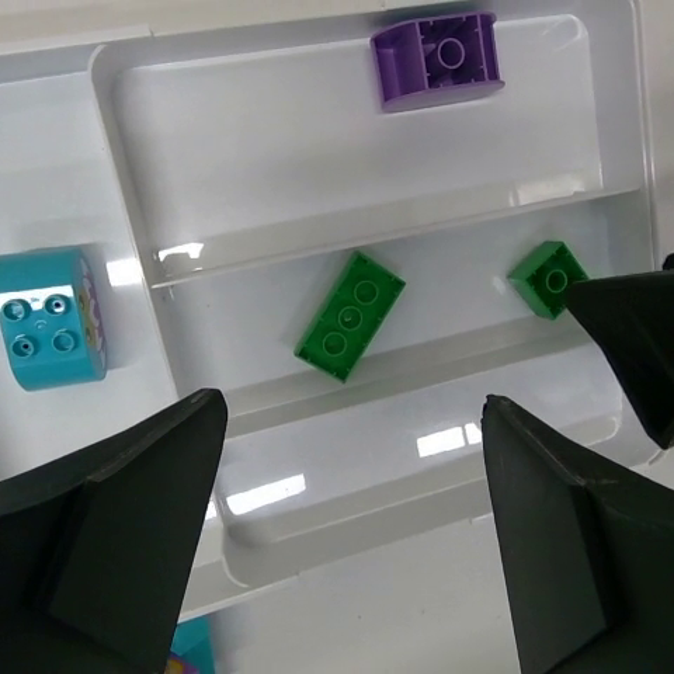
[request] What is the longest measurement of the green brick at (334,343) (cm)?
[reply] 6.4
[request] Planning a pinch grasp: is the green brick at (334,343) narrower than the 6 centimetres finger gap?
[reply] yes
